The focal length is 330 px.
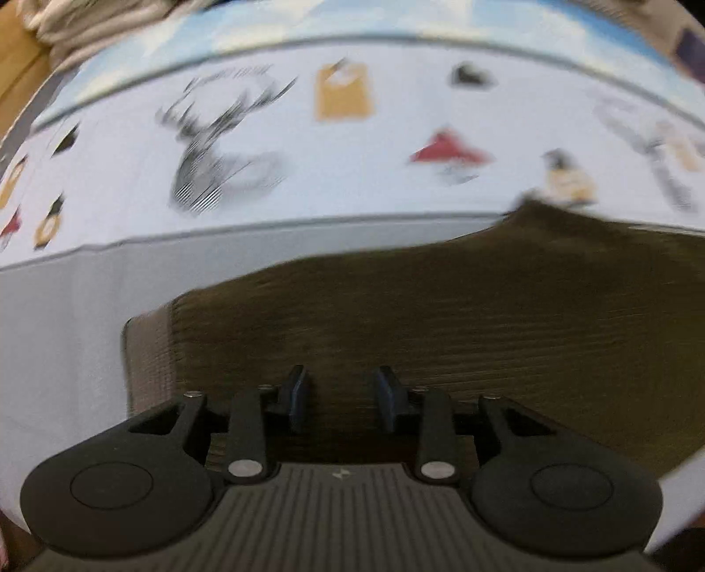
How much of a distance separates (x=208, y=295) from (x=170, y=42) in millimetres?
562

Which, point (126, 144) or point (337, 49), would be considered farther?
point (337, 49)

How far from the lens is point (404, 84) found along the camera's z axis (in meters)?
0.324

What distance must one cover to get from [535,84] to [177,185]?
469mm

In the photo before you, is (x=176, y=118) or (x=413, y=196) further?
(x=176, y=118)

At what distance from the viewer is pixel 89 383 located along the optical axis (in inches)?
8.35

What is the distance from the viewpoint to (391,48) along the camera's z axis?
0.358 metres

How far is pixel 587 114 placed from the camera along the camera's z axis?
1.046 ft

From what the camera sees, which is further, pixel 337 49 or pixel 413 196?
pixel 337 49

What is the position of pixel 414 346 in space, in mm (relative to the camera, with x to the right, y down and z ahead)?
(38, 29, 183)

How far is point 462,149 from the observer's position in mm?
286

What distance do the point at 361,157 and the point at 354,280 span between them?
142mm

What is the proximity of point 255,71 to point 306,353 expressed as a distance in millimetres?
370

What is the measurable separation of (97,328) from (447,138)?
372 mm

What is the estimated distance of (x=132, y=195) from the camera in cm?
27.8

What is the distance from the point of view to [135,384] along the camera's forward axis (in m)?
0.170

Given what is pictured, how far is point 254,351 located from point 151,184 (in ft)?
0.750

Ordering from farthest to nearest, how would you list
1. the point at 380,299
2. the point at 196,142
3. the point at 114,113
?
1. the point at 114,113
2. the point at 196,142
3. the point at 380,299

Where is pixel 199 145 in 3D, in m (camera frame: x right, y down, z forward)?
(-0.153, -0.155, 0.296)

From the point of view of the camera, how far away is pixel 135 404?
16.6 centimetres

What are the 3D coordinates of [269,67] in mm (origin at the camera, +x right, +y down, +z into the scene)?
(-99, -293, 345)

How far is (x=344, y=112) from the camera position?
1.002ft

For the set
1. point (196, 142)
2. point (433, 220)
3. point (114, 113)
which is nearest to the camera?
point (433, 220)
